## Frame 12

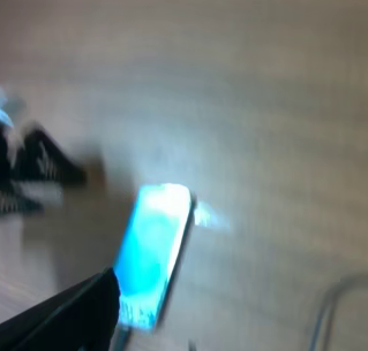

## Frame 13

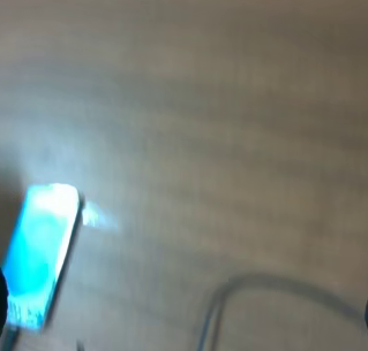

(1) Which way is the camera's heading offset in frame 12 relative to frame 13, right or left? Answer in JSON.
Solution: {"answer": "left"}
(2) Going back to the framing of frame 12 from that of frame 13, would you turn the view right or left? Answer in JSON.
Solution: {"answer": "left"}
